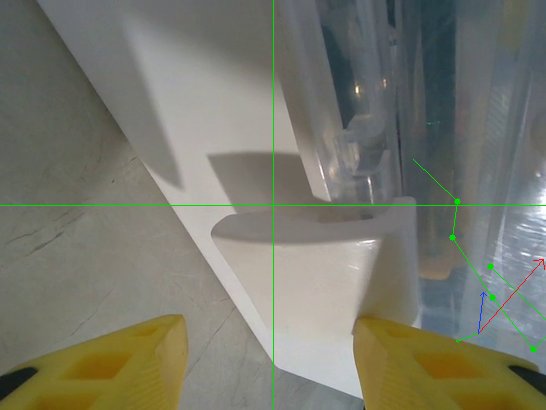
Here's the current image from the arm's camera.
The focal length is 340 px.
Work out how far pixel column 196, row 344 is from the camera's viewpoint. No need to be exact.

142 mm

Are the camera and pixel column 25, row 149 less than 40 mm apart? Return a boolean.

false

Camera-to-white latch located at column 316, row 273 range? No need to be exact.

80 mm

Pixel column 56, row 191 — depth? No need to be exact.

90 mm

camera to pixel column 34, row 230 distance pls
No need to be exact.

86 mm

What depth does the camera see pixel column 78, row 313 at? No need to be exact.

97 mm

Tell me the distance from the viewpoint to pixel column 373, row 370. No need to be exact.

79 mm

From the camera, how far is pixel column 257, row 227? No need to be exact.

84 mm

